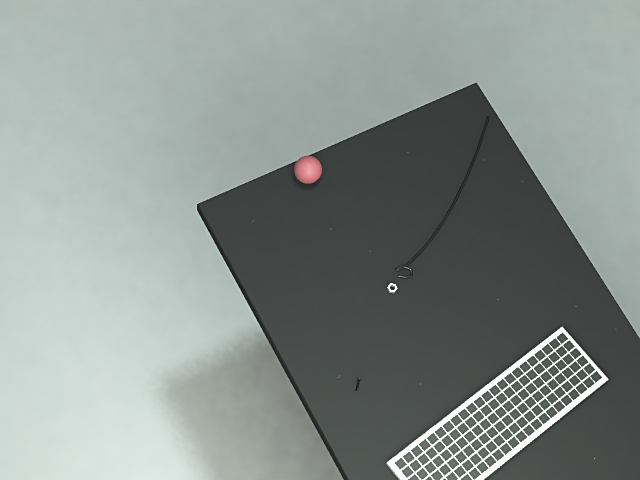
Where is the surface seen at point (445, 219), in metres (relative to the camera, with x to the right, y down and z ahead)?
(0.243, -0.040, 2.838)

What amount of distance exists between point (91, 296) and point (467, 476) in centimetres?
128.4

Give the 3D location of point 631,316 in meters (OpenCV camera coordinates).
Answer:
(0.784, 0.193, 3.697)

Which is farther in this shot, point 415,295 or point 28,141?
point 28,141

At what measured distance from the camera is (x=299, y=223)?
2808 millimetres

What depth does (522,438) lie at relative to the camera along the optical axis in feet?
8.738

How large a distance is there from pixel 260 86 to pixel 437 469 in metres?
1.516

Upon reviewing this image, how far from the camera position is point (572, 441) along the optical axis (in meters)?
2.689

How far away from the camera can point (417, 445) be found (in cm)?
263.8

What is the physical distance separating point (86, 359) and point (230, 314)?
364 mm

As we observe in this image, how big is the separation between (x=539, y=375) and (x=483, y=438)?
0.167 metres

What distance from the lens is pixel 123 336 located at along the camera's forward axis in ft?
11.606

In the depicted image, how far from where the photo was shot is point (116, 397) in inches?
136.81

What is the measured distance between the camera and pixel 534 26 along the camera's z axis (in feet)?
13.174

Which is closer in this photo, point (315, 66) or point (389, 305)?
point (389, 305)

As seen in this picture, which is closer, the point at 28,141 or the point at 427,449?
the point at 427,449

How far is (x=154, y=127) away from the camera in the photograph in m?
3.772
